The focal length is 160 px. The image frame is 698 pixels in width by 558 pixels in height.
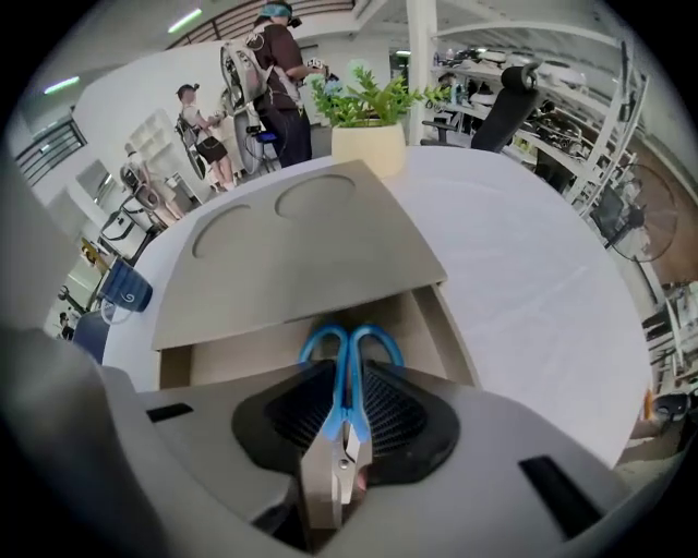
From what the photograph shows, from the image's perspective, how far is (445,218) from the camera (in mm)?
173

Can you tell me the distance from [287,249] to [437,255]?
0.135m

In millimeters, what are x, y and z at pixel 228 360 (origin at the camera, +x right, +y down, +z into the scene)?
(-110, 71, 120)

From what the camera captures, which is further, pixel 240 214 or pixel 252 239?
pixel 240 214

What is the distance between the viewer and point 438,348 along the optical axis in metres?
0.101

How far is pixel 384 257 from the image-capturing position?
0.097 meters

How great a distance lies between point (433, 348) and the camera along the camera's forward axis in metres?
0.105

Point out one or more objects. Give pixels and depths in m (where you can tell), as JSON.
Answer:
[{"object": "scissors", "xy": [356, 337]}, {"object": "lid", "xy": [293, 252], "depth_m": 0.110}, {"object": "box", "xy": [452, 326], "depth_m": 0.080}]

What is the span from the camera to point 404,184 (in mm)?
214

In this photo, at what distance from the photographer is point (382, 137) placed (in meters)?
0.177

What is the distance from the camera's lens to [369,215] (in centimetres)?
11.8

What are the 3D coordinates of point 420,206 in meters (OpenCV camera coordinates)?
(0.087, -0.093, 0.187)

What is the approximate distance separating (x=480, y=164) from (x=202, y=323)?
49.4cm

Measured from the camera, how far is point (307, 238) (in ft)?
0.376

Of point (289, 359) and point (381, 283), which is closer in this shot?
point (381, 283)

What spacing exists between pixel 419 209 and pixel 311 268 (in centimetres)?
15.8

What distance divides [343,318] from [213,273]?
11.6cm

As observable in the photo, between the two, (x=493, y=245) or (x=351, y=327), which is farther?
(x=493, y=245)
